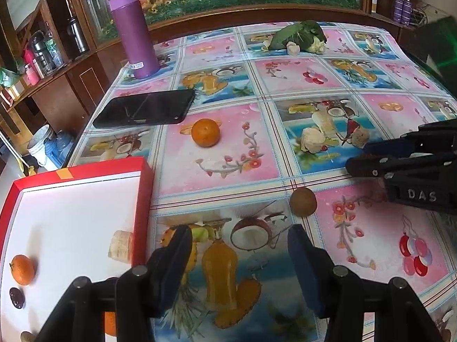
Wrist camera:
To swap the places of the orange at (205, 132) and the brown round fruit at (302, 201), which way in the image must the orange at (205, 132) move, right or left? Answer: right
Which vertical edge of the frame is not the closest one to the brown round fruit at (302, 201), left or right? Answer: left
Right or left: which direction should I push the purple bottle at (133, 32) to widen its gap from the photo's centre line? Answer: left
Cutting a taut straight cable from the camera to each object, which object, the banana slice at (120, 245) or the orange at (205, 132), gets the longer cable? Answer: the orange
If something struck the banana slice at (120, 245) on its left as seen in the photo, would the banana slice at (120, 245) move toward the edge or the middle of the frame? Answer: the middle
Were both items moved onto the same ray from the camera without changing their distances, which would be the occluded one, the orange at (205, 132) or the banana slice at (120, 245)? Answer: the orange
